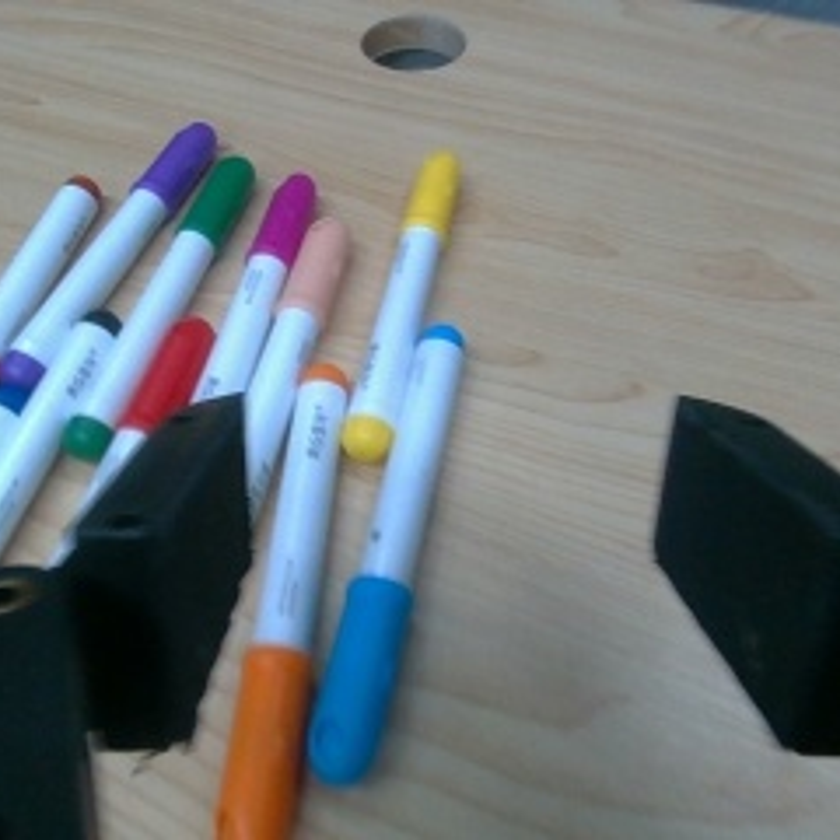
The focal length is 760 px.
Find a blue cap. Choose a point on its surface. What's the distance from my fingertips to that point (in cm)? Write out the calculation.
Where the fingertips would meet: at (440, 463), depth ≈ 11.2 cm
Blue cap: at (351, 705), depth ≈ 17.3 cm
Ahead = object depth - fingertip depth = 17.3 - 11.2 = 6.1 cm
Right of the fingertips ≈ -1.5 cm
Down from the fingertips ≈ 5.9 cm
Total distance = √(ahead² + right² + down²) = √(6.1² + (-1.5)² + 5.9²) = 8.6 cm
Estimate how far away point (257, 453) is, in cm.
21.6
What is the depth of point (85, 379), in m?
0.23
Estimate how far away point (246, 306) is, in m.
0.24
